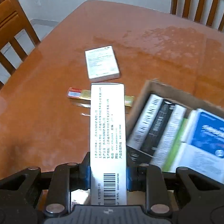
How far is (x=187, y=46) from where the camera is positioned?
461mm

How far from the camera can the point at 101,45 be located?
0.479m

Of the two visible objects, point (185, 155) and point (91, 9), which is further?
point (91, 9)

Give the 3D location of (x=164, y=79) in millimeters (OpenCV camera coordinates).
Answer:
(125, -79, 411)

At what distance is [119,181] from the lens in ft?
0.337

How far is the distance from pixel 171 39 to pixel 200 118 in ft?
1.039

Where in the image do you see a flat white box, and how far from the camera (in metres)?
(108,133), 0.106 metres

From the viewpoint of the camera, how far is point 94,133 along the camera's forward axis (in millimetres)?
106

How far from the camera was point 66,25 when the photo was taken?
54.6 cm

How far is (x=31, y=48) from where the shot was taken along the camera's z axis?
1621 mm

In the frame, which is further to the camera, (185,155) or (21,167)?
(21,167)

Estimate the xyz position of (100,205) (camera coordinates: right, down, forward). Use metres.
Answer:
(-0.004, 0.035, 0.060)

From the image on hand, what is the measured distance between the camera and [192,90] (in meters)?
0.391

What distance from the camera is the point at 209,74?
41.1 centimetres

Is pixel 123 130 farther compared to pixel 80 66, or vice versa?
pixel 80 66

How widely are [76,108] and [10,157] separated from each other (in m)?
0.192

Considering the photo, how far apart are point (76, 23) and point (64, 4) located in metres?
1.150

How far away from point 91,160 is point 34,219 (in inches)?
2.31
